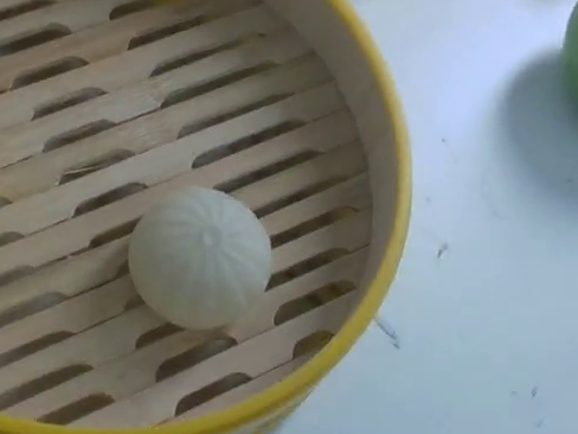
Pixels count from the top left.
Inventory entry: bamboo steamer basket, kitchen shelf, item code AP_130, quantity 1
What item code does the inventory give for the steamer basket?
The item code listed for the steamer basket is AP_130.
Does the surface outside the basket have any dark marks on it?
Yes, a few small ones.
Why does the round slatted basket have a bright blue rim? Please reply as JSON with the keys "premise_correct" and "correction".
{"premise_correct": false, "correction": "The basket's rim is yellow, not blue."}
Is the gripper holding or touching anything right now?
Nothing that can be seen.
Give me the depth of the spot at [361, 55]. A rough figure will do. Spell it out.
Four hundred sixteen millimetres
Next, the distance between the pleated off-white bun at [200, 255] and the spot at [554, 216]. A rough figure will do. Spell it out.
One hundred ninety-one millimetres
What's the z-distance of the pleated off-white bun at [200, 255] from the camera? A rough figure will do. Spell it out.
Three hundred sixty-seven millimetres
